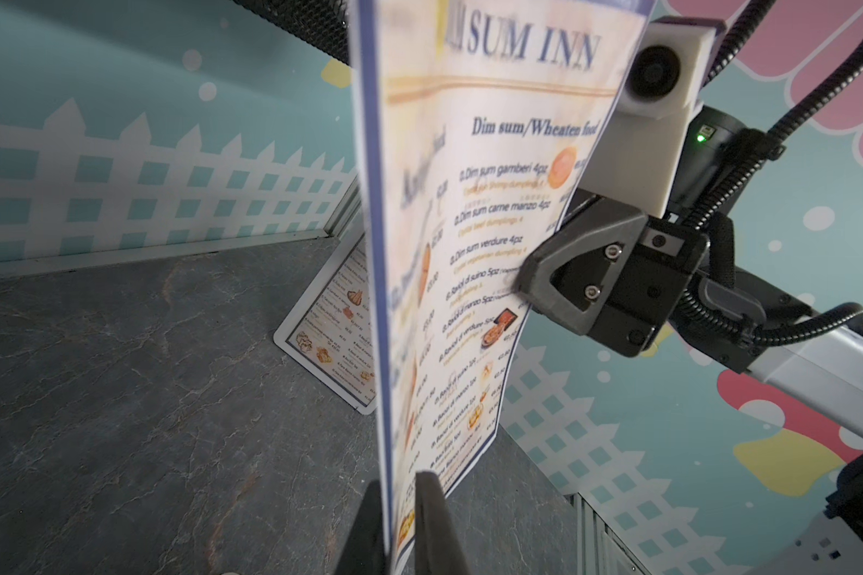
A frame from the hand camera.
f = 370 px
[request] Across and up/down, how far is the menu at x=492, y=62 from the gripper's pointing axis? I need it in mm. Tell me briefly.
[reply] Move 23 mm right and 95 mm up.
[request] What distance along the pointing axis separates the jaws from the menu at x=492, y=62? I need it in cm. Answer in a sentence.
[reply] To be level with the menu at x=492, y=62, the gripper must still advance 4 cm.
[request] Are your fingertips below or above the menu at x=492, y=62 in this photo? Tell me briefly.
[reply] The fingertips appear below the menu at x=492, y=62 in the photo.
